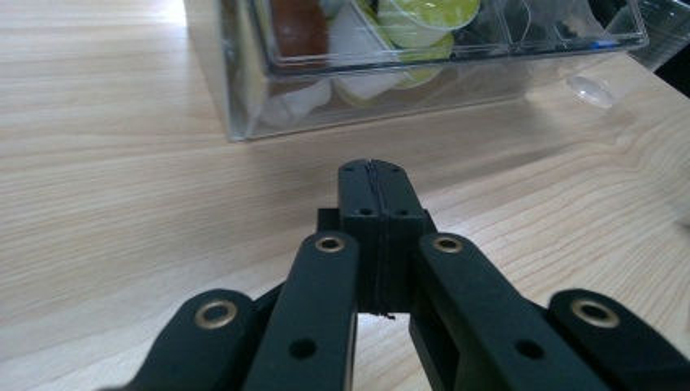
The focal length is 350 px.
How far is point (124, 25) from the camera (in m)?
0.248
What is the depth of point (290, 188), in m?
0.196
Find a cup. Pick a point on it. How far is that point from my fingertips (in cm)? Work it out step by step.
Where the fingertips would meet: pixel (377, 215), depth: about 11.2 cm
Cup: pixel (417, 20), depth: about 16.3 cm
Ahead = object depth - fingertip depth = 16.3 - 11.2 = 5.1 cm
Right of the fingertips: about 2.4 cm
Down from the fingertips: about -8.8 cm
Straight-line distance = sqrt(ahead^2 + right^2 + down^2) = sqrt(5.1^2 + 2.4^2 + (-8.8)^2) = 10.5 cm
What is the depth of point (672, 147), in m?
0.318
